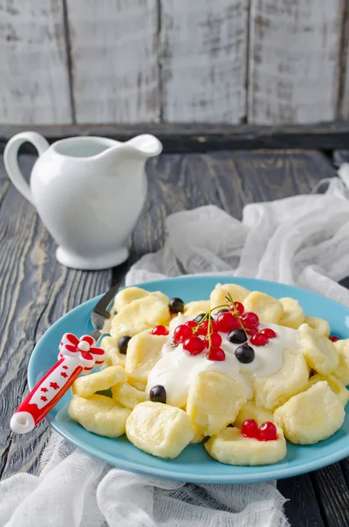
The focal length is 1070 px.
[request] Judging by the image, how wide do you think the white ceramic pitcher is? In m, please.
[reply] 0.121
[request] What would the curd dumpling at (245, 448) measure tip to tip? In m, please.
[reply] 0.047
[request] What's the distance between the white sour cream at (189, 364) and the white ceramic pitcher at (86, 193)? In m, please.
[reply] 0.275
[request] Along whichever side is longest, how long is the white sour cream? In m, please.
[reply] 0.097
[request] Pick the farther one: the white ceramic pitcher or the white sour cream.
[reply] white ceramic pitcher
